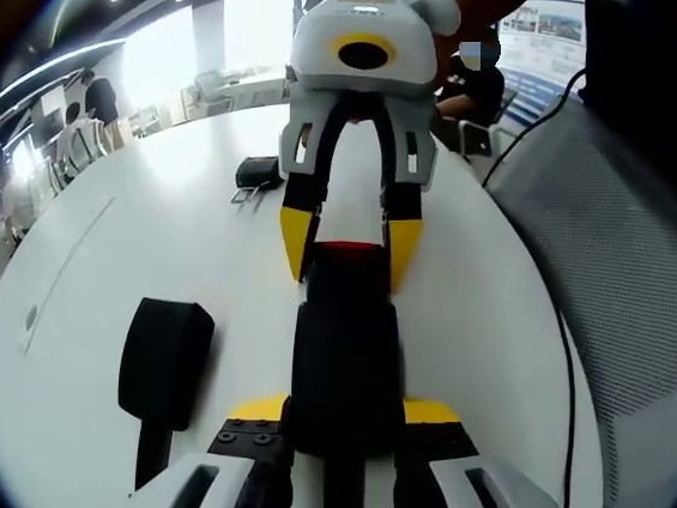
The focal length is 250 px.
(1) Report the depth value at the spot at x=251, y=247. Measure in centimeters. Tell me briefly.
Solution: Roughly 19.5 centimetres from the viewpoint.
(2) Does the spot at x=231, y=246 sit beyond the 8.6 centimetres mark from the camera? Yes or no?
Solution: yes
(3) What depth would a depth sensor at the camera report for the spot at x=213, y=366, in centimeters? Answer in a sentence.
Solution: It's 12.6 centimetres away.
